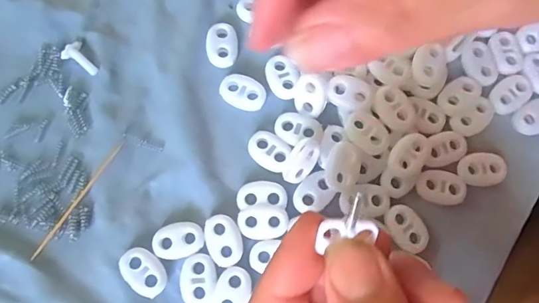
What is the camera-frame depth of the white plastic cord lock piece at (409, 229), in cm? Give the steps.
Edge pixels: (392, 206), (421, 252)
Physical span parallel to the image plane ≈ 2.4 cm
Span in pixels = sqrt((421 - 392)^2 + (252 - 206)^2) = 54 px
Focal length ≈ 450 px
Depth = focal length * physical span / span in pixels = 450 * 2.4 / 54 = 20.0 cm
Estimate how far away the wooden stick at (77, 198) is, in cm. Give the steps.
Edge pixels: (123, 141), (30, 261)
Physical span parallel to the image plane ≈ 6.8 cm
Span in pixels = sqrt((123 - 30)^2 + (261 - 141)^2) = 152 px
Depth = focal length * physical span / span in pixels = 450 * 6.8 / 152 = 20.1 cm
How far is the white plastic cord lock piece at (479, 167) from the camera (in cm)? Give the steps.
Edge pixels: (456, 169), (507, 169)
Physical span parallel to the image plane ≈ 2.3 cm
Span in pixels = 507 - 456 = 51 px
Depth = focal length * physical span / span in pixels = 450 * 2.3 / 51 = 20.3 cm
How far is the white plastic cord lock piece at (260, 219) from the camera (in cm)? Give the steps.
Edge pixels: (237, 221), (288, 221)
Physical span parallel to the image plane ≈ 2.3 cm
Span in pixels = 288 - 237 = 51 px
Depth = focal length * physical span / span in pixels = 450 * 2.3 / 51 = 20.3 cm
